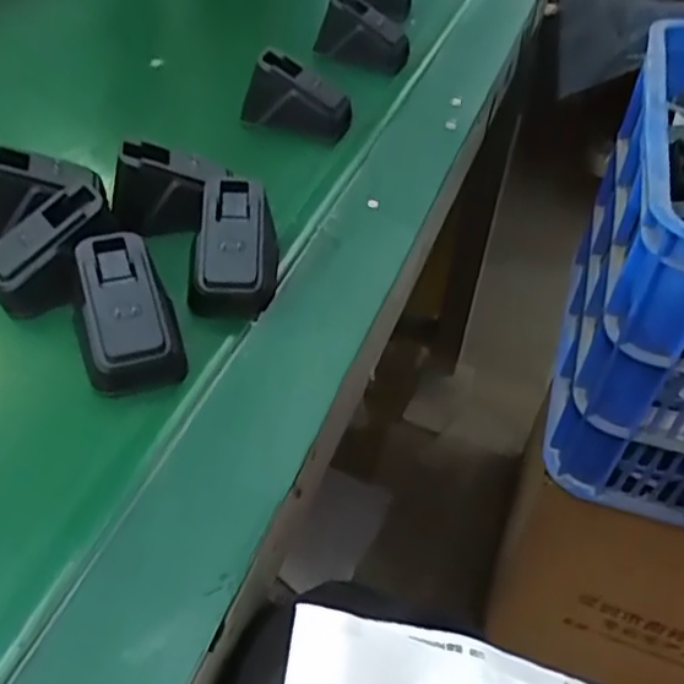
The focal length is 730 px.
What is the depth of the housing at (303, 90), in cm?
47.7
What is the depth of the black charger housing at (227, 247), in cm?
36.4
